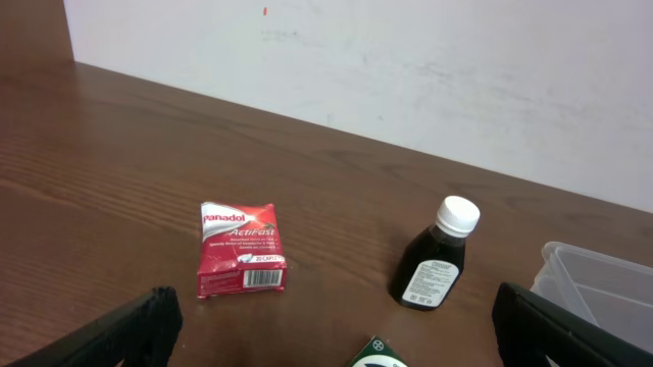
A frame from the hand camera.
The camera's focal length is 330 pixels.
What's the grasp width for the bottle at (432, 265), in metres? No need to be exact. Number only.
0.05
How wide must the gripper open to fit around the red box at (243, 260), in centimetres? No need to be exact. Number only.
6
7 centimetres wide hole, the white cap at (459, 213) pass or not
Yes
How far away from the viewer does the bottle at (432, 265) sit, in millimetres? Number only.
276
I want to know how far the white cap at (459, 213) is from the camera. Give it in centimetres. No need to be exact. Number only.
26
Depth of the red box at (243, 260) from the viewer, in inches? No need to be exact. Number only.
11
